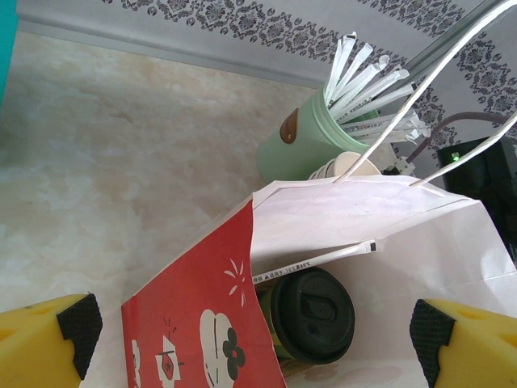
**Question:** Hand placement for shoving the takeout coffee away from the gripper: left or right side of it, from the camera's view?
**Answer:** left

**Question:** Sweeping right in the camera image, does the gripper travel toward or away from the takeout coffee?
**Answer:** toward

